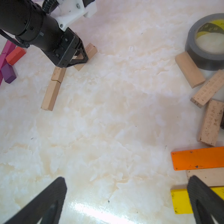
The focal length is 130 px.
In the left-right direction, the yellow block at pixel (179, 201) is displaced from the claw by 3.4 in right.
To reach the pale block at pixel (218, 175), the hand has to go right.
I can touch the grey tape roll at pixel (216, 60) with my fingertips by moving 6.6 in right, 2.5 in up and 7.4 in forward.
The scene depth at the pale block at pixel (218, 175) is 7.7 in.
Distance from the fingertips to the orange block at pixel (201, 157): 6.8 in.
In end-effector coordinates, the vertical delta from the gripper's pointing axis to the yellow block at pixel (179, 201) is 4.7 in down.
